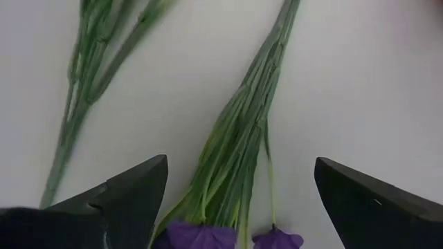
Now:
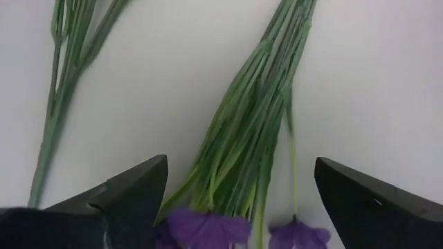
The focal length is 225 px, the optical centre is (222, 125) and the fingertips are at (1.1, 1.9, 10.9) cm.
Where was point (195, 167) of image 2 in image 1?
[189, 188]
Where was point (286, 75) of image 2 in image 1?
[262, 111]
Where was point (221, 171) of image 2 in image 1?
[211, 189]
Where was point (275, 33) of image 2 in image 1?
[252, 79]
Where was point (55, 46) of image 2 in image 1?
[69, 87]
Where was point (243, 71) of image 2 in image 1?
[228, 108]
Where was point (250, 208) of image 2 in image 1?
[236, 220]
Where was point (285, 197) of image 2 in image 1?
[265, 209]
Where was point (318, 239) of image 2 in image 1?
[293, 244]
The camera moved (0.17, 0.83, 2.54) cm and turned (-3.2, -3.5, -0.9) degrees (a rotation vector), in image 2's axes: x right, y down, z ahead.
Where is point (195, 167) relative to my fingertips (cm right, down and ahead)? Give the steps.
In image 1: (189, 188)
Lens distortion: small
Corrected for the turn = (189, 188) rotated by (3.2, 3.5, 0.9) degrees = (202, 174)
Parallax in x = 202 - 195 = 7 px, too small to triangulate
Estimated depth ≈ 11.0 cm
Right of the camera = (x - centre x) · depth / focal length = (195 - 222) · 11.0 / 225 = -1.3 cm
Down from the camera = (y - centre y) · depth / focal length = (167 - 125) · 11.0 / 225 = 2.1 cm
From the fingertips = (right, down, depth) - fingertips = (-1.3, 2.1, 11.0) - (1.1, 1.9, 10.9) = (-2.4, 0.2, 0.1) cm
Is that point where the fingertips would close? maybe
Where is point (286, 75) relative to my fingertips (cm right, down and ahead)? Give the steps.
In image 1: (262, 111)
Lens distortion: small
Corrected for the turn = (262, 111) rotated by (3.2, 3.5, 0.9) degrees = (277, 99)
Parallax in y = 99 - 75 = 24 px
Pixels from centre = 99 - 125 = -26 px
Depth = (focal length · move down - pixels from centre · move ahead) / parallax = (225 · 0.83 - (-26) · 2.54) / 24 = (186.75 - (-66.04)) / 24 = 252.79 / 24 = 10.5 cm
Right of the camera = (x - centre x) · depth / focal length = (286 - 222) · 10.5 / 225 = 3.0 cm
Down from the camera = (y - centre y) · depth / focal length = (75 - 125) · 10.5 / 225 = -2.3 cm
From the fingertips = (right, down, depth) - fingertips = (3.0, -2.3, 10.5) - (1.1, 1.9, 10.9) = (1.9, -4.2, -0.4) cm
Is that point where the fingertips would close? no
